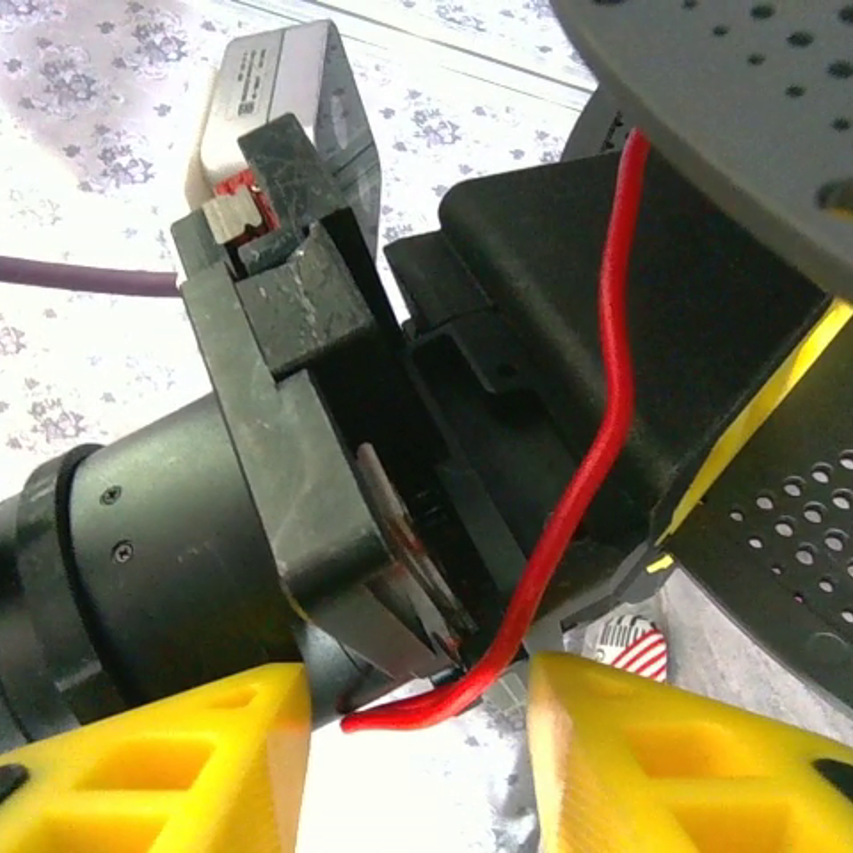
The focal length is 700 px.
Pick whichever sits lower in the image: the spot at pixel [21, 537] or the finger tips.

the finger tips

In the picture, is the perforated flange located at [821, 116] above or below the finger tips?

above

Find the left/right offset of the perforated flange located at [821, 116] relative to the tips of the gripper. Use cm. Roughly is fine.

right 3

